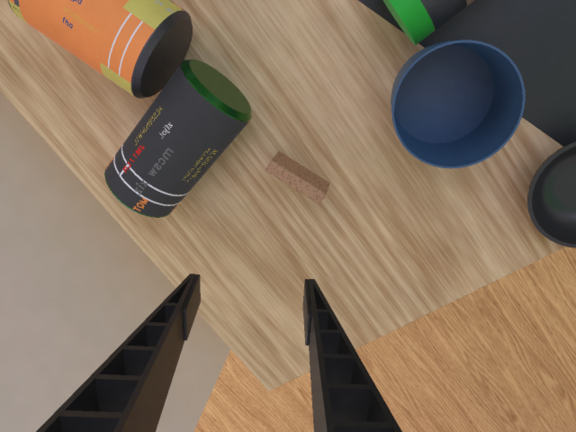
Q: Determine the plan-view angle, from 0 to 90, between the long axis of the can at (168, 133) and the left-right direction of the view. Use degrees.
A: ~48 deg
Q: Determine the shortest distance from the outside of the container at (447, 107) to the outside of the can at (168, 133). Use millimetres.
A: ~107 millimetres
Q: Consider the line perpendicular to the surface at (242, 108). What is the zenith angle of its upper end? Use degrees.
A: ~89 deg
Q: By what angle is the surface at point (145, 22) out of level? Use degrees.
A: ~36 deg
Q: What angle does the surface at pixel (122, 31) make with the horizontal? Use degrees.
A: ~14 deg
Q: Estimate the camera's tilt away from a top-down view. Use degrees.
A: ~24 deg
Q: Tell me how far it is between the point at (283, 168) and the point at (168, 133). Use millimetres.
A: ~92 millimetres
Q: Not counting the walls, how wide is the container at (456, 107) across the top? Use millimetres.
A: ~77 millimetres
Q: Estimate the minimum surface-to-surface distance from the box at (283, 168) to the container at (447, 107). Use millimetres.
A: ~74 millimetres
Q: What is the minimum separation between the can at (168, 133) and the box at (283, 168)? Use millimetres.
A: ~33 millimetres
